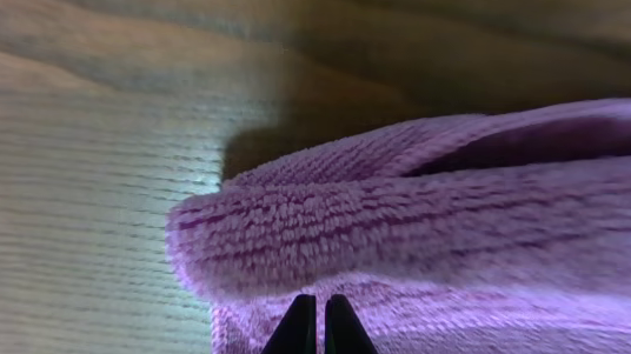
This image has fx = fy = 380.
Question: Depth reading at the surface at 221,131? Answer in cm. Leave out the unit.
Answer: 11.0

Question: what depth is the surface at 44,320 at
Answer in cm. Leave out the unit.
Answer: 13.3

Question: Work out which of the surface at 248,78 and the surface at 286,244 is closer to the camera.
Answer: surface at 286,244

